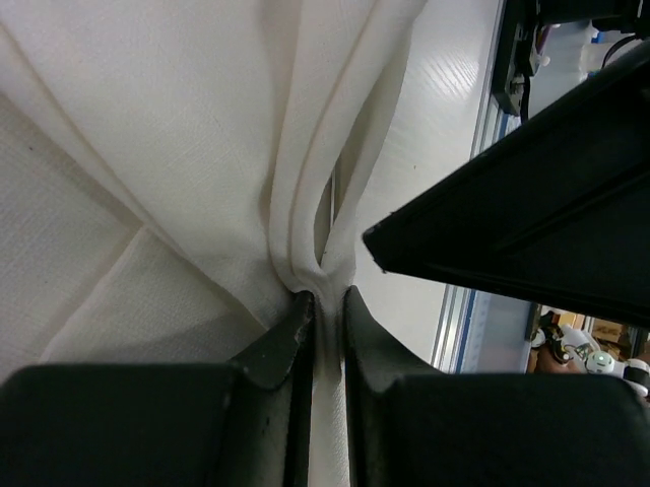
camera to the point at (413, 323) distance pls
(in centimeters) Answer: 25.4 cm
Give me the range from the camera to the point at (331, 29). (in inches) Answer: 4.9 in
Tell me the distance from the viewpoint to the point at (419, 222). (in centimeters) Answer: 10.7 cm
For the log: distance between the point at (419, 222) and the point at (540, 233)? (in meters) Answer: 0.029 m
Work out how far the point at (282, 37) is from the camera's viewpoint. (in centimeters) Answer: 12.0 cm
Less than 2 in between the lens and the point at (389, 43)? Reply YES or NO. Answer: NO
